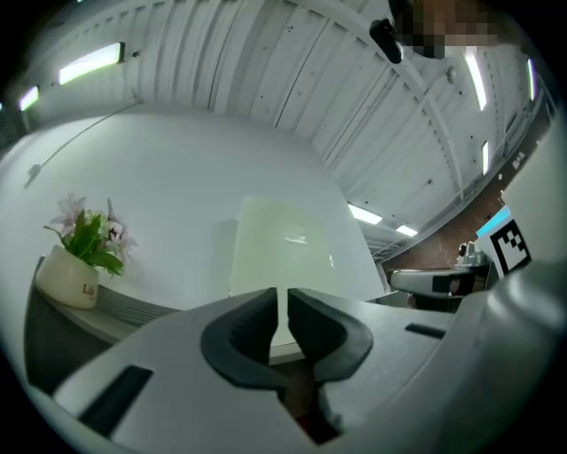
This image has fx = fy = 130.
Quick one: depth of the spot at 270,125 (meters)?
1.30 meters

Is the spot at 388,269 or the spot at 385,211 the nearer one?
The spot at 385,211

I'm trying to figure out if the spot at 390,255 or the spot at 300,118 is closer to the camera. Which?
The spot at 300,118

